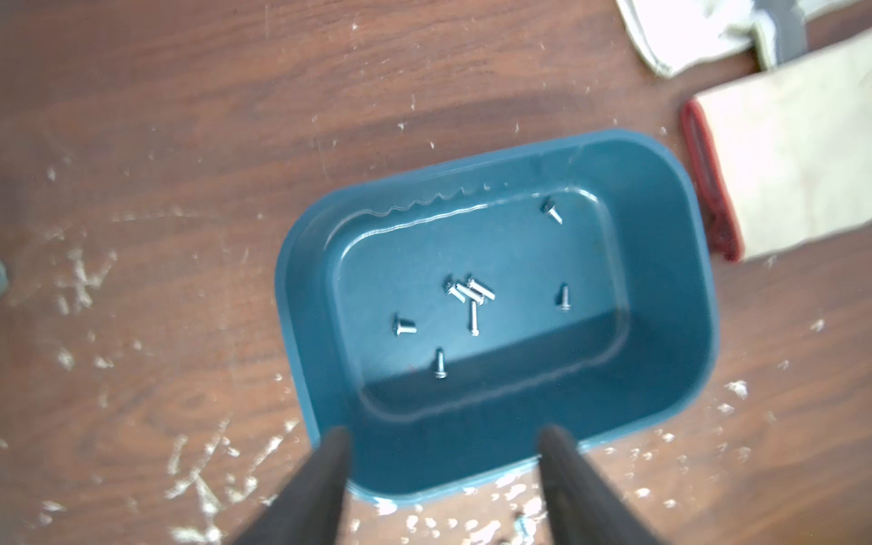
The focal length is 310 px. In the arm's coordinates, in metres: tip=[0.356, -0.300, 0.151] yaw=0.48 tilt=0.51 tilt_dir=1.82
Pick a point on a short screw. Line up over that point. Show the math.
Short screw: pixel (440, 354)
Going straight down, the gripper lands at: (416, 345)
Error right in the image: about 0.018 m
Error up in the image: about -0.006 m
Image right, in the arm's axes = (cos(yaw), sin(yaw)) = (cos(0.48), sin(0.48)) = (0.887, 0.462)
Image up, in the arm's axes = (-sin(yaw), cos(yaw)) = (-0.462, 0.887)
Move = error right * image right + error up * image up = 0.018 * (0.887, 0.462) + (-0.006) * (-0.462, 0.887) = (0.019, 0.003) m
Target = tip + move = (0.356, -0.300) + (0.019, 0.003) = (0.375, -0.297) m
Length of the move = sqrt(0.019^2 + 0.003^2) = 0.019 m
Lined up already (within 0.02 m)? 0.019 < 0.02, so yes
